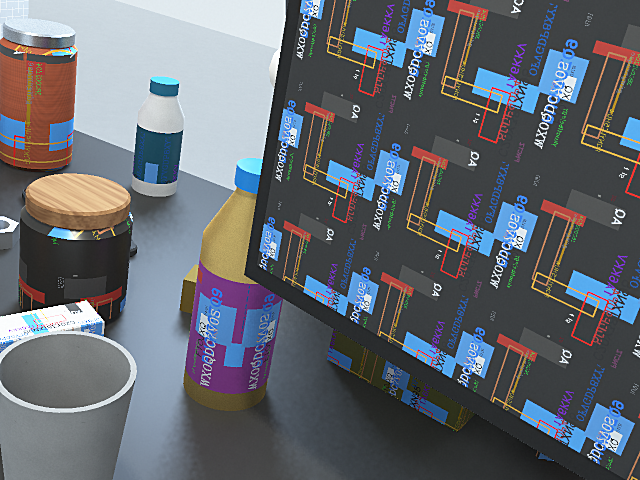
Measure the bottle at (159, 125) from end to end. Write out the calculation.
Actual size ≈ 12.7 cm
Edges: (152, 195), (165, 77)
Size in pixels = √((165 − 152)² + (195 − 77)²) = 119 px
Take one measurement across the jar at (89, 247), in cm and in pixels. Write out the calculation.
Actual size ≈ 7.9 cm
Edges: (20, 241), (129, 251)
Size in pixels = √((129 − 20)² + (251 − 241)²) = 109 px
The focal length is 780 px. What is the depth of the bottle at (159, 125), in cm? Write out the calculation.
Distance = focal length × actual size / size in pixels = 780 × 12.7 / 119 = 83.2 cm
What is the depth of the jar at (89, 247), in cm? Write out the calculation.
Distance = focal length × actual size / size in pixels = 780 × 7.9 / 109 = 56.5 cm
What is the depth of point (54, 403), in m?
0.426
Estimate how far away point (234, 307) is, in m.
0.510
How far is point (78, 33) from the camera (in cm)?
485.0
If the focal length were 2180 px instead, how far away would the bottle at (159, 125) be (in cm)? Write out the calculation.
Distance = focal length × actual size / size in pixels = 2180 × 12.7 / 119 = 232.7 cm
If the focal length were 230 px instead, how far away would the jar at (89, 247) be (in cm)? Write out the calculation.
Distance = focal length × actual size / size in pixels = 230 × 7.9 / 109 = 16.7 cm
